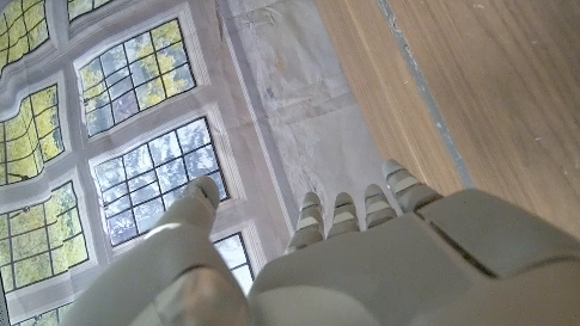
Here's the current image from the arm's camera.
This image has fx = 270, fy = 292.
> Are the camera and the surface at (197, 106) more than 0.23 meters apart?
yes
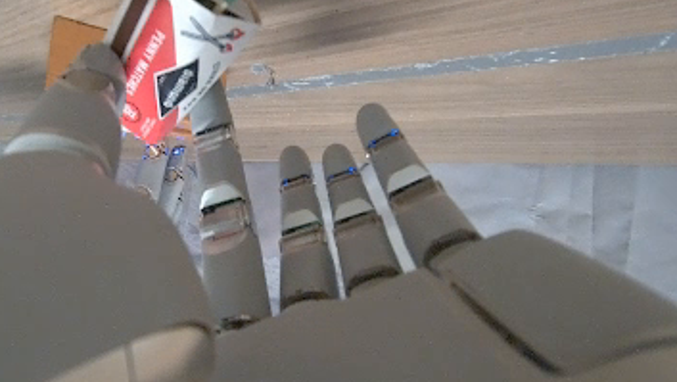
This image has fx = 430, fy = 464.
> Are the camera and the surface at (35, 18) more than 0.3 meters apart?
no
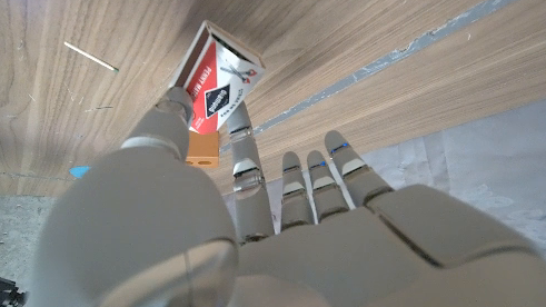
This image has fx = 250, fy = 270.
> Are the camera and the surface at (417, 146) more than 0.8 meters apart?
no
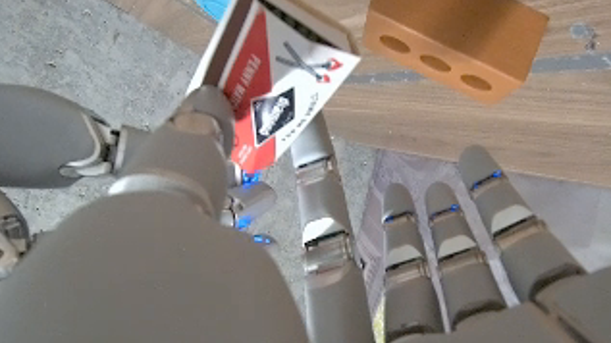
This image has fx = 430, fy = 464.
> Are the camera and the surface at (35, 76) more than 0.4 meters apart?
yes
